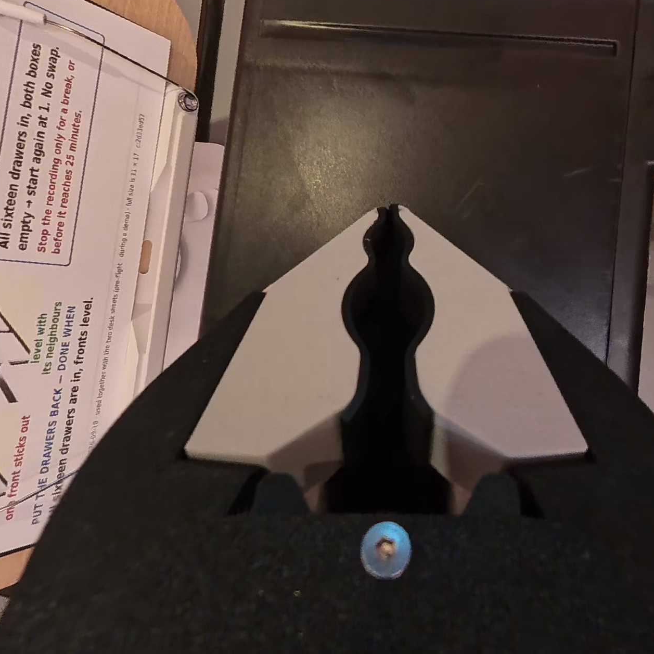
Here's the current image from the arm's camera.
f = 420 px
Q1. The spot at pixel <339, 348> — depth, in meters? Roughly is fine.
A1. 0.08

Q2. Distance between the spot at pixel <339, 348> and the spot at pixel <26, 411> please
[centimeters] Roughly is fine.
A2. 22

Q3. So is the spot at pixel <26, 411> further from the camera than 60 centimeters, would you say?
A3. No.

